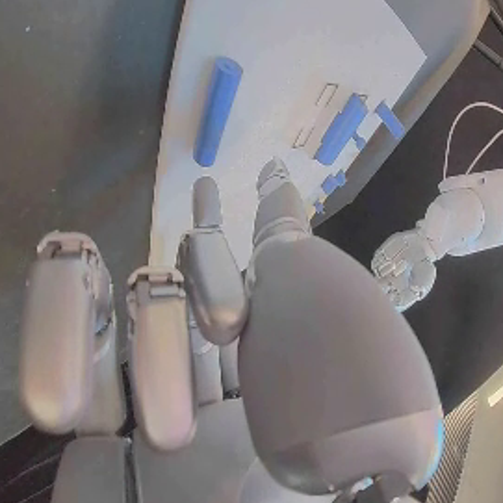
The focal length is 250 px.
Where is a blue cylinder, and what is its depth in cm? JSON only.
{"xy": [225, 73], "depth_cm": 10.1}
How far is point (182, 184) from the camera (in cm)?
16.0
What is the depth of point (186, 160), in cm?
14.6
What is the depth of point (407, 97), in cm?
37.8
